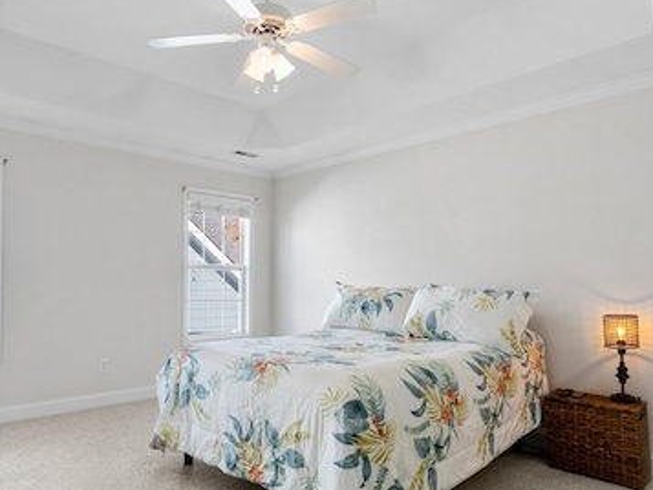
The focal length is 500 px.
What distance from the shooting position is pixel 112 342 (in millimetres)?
4237

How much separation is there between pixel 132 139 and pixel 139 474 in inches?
112

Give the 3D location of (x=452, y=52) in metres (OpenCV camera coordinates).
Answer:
(0.76, -1.17, 3.27)

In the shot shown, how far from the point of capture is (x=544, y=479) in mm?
2818

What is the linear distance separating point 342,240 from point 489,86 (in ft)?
6.60

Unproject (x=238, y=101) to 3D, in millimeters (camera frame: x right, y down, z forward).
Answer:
(-760, -1195, 4307)

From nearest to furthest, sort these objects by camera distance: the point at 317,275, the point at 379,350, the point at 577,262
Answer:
the point at 379,350 → the point at 577,262 → the point at 317,275

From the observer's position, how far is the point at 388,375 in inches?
84.4

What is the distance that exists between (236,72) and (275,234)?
219cm

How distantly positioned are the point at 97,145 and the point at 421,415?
359 cm

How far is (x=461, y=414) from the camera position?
237 centimetres

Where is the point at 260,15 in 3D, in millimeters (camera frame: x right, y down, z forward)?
(-313, -1040, 2380)

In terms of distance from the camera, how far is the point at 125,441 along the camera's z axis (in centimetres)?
322

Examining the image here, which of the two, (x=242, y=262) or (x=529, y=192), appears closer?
(x=529, y=192)

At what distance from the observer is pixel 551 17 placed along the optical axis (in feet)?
9.38

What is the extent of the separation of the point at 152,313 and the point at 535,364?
3249 mm

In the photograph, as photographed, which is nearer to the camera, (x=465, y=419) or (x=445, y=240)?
(x=465, y=419)

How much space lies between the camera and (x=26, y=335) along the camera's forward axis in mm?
3754

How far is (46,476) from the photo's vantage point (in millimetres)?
2604

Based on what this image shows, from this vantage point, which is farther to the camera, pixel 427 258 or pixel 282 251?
pixel 282 251

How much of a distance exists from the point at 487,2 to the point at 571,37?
0.48m

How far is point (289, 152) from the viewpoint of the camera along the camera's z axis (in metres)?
4.76

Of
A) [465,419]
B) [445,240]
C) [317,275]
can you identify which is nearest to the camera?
[465,419]
